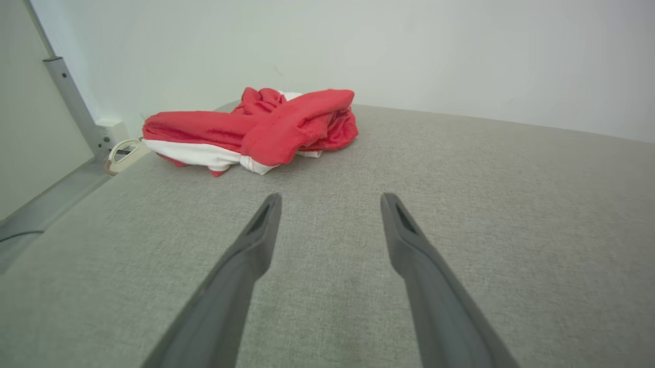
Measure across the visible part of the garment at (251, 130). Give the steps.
Real size ≈ 23.4 cm
Edge pixels: (143, 136), (355, 126)
Size in the image = sqrt((355 - 143)^2 + (136 - 126)^2) = 212 px
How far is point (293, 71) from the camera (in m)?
0.609
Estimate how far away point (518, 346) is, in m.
0.143
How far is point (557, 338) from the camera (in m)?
0.145
